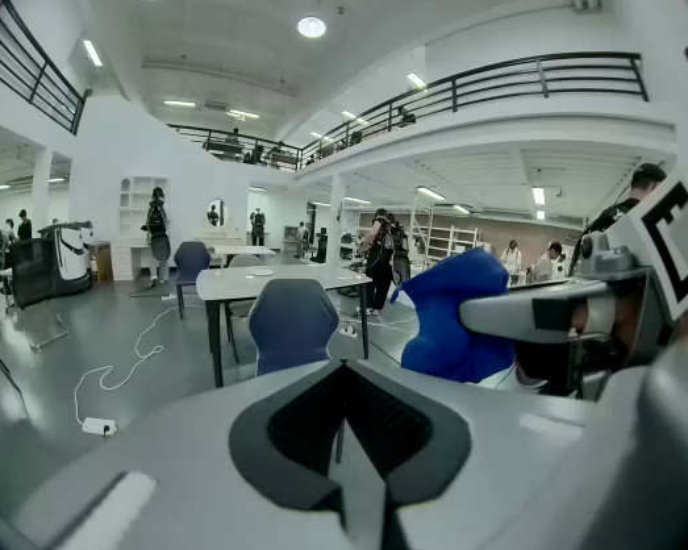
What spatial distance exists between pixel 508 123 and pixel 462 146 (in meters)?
0.64

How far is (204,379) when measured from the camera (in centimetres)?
121.4

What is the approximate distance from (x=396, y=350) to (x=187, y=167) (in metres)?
4.67

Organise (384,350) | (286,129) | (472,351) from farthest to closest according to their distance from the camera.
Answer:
(286,129), (384,350), (472,351)

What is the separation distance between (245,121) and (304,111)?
9.959ft

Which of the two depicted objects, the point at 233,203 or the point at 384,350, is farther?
the point at 233,203

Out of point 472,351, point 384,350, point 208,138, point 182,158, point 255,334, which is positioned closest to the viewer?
point 472,351

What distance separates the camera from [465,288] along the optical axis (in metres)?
0.14

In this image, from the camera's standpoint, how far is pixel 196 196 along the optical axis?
10.601ft

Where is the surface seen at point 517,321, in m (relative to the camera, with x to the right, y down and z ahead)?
(0.110, 0.031, 0.101)

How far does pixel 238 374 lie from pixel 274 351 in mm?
675

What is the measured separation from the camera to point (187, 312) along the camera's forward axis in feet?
6.82

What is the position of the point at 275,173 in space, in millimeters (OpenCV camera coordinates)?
(-2058, -3044, 5372)

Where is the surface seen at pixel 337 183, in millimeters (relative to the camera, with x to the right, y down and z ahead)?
(-154, -2064, 4219)

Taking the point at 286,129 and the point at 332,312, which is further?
the point at 286,129

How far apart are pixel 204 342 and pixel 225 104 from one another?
837.3 cm

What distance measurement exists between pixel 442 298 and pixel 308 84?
25.462 feet

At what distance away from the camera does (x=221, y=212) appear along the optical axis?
3.63 metres

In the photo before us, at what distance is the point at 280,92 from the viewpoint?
16.742 feet

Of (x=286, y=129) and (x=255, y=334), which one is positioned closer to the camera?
(x=255, y=334)

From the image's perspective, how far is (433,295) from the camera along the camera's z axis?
0.506ft

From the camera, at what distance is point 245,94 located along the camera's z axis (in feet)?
16.17

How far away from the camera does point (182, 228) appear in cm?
314.6
